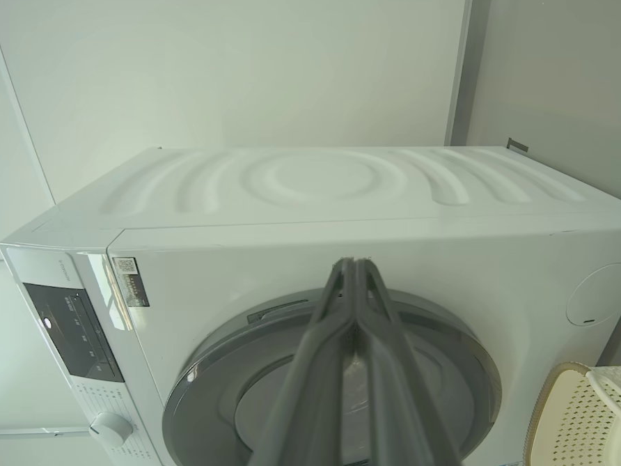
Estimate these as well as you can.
how far away is the spot at <99, 80> from the camera in this shot
Answer:
About 31.8 inches
The spot at <69, 145> further away than the spot at <498, 32>?
Answer:
Yep
Depth of the spot at <179, 110> minus depth of the spot at <601, 168>?
Answer:
About 15.8 inches
Who is nearer to the camera, the spot at <538, 88> or the spot at <446, 68>?
Answer:
The spot at <538, 88>
